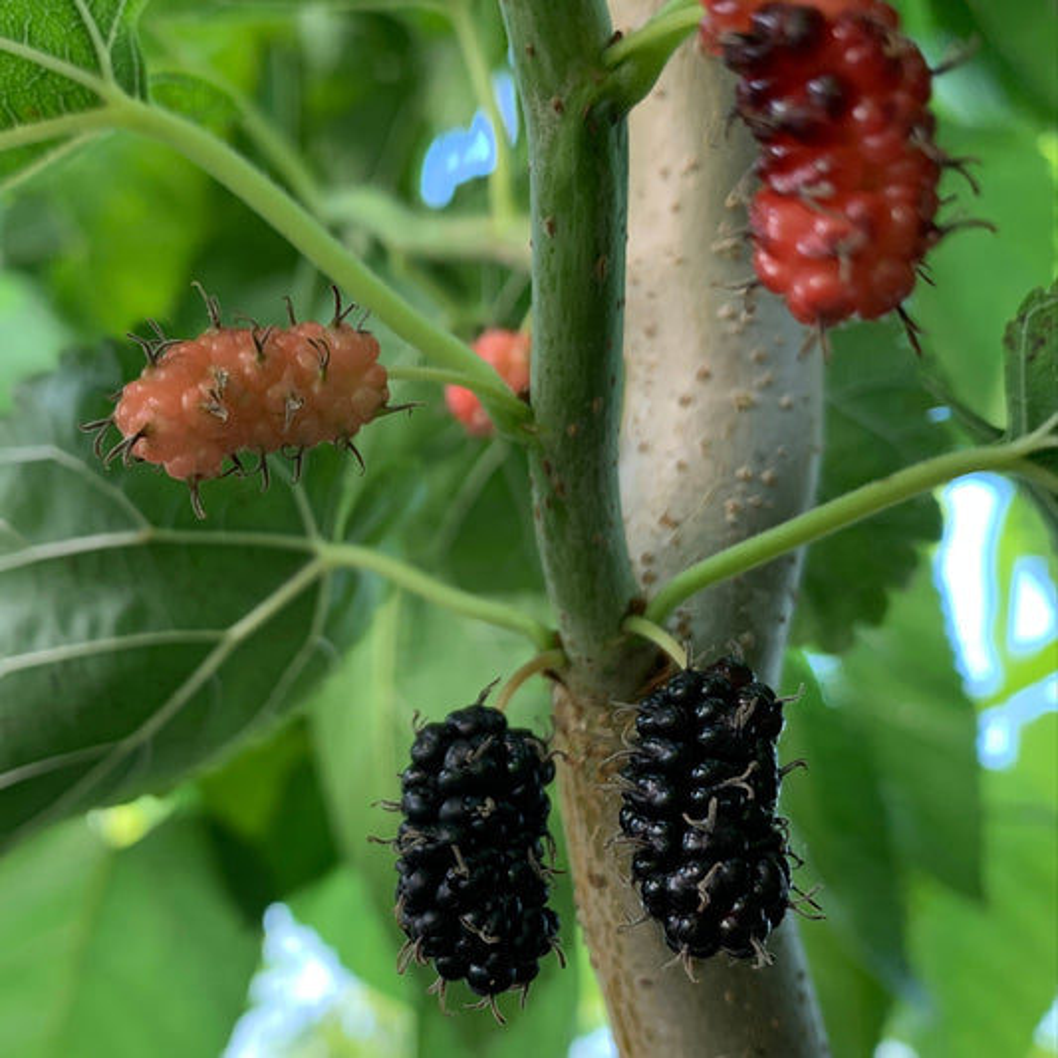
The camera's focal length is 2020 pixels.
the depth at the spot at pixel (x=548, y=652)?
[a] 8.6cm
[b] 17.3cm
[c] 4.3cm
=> [b] 17.3cm
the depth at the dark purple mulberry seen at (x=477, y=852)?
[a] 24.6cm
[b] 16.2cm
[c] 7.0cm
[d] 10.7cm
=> [b] 16.2cm
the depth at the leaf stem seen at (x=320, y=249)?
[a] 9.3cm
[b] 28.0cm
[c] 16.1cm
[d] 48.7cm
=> [c] 16.1cm
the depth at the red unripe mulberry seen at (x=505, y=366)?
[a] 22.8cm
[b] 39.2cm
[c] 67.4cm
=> [a] 22.8cm
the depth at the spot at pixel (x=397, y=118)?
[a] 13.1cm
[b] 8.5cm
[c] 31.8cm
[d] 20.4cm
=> [c] 31.8cm
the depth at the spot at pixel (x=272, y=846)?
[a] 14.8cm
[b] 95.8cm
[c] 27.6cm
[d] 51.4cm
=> [c] 27.6cm
